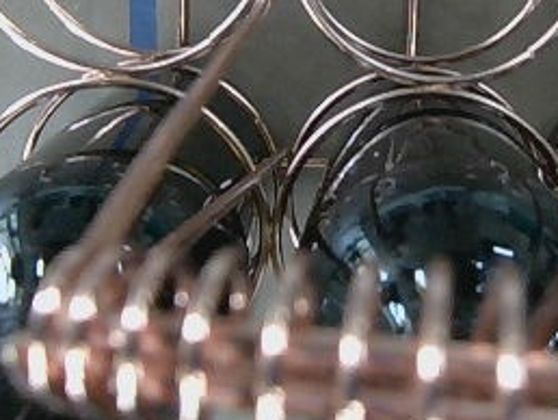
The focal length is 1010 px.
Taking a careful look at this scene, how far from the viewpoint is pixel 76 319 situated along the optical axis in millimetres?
122

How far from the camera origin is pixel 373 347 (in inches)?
3.74

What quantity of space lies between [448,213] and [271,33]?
0.629ft

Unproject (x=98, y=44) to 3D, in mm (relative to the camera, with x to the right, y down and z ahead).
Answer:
(-68, -63, 386)

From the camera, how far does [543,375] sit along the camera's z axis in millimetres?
93

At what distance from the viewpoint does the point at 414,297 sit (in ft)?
0.654

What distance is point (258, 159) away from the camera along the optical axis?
15.38 inches

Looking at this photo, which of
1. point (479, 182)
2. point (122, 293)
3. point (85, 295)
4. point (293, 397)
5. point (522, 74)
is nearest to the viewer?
point (293, 397)

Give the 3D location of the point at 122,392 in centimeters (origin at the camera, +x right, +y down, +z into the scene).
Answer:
(-1.7, 2.0, 11.9)

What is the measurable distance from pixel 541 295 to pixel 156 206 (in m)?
0.098

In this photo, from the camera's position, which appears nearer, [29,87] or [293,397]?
[293,397]

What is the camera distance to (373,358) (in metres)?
0.095

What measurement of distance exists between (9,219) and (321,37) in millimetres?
175

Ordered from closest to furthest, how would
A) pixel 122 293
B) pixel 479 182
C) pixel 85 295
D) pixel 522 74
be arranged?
pixel 85 295 → pixel 122 293 → pixel 479 182 → pixel 522 74

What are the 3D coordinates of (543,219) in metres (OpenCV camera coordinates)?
(0.055, 0.002, 0.206)

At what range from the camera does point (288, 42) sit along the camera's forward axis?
0.381 m

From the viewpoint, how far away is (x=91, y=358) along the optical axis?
0.120 meters

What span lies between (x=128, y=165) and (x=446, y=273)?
87 mm

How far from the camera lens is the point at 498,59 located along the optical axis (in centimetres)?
37.6

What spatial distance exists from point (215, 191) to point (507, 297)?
0.115 metres

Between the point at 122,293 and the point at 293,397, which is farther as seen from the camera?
the point at 122,293
